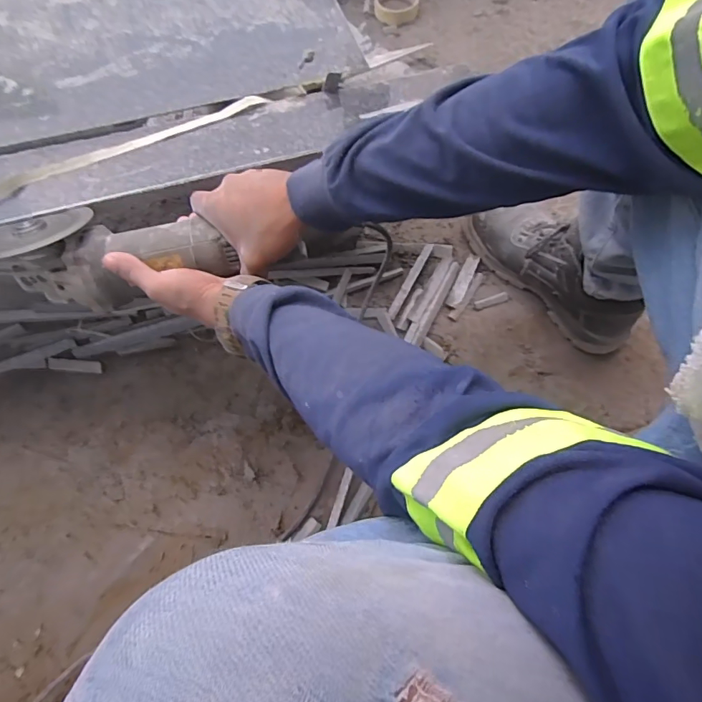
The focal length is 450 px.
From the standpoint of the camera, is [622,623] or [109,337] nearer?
[622,623]

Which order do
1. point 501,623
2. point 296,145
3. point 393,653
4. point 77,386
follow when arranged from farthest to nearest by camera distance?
point 77,386
point 296,145
point 501,623
point 393,653

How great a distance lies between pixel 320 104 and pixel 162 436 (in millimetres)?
451

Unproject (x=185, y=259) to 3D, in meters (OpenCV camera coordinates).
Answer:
(-0.151, -0.083, 0.411)

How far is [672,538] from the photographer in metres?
0.139

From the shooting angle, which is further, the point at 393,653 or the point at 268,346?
the point at 268,346

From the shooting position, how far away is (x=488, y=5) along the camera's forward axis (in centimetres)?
86.6

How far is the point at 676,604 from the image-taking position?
12.5 cm

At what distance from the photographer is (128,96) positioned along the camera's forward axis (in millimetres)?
474

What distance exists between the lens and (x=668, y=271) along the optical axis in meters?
0.317

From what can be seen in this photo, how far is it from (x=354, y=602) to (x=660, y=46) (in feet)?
1.000

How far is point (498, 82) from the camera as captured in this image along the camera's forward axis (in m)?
0.298

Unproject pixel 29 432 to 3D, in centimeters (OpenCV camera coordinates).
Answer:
(-42.0, 10.6, 58.9)

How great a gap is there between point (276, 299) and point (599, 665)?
10.92 inches

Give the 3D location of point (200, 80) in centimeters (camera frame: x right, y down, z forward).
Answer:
(-16.3, -29.4, 49.0)

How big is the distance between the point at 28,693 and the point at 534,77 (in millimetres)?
756

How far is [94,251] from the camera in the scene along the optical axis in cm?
40.1

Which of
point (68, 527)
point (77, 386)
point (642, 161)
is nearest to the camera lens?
point (642, 161)

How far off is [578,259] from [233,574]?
537mm

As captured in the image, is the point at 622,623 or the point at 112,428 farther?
the point at 112,428

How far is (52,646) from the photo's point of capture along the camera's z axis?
510 mm

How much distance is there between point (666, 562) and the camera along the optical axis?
0.439ft

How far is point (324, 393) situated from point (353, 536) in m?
0.090
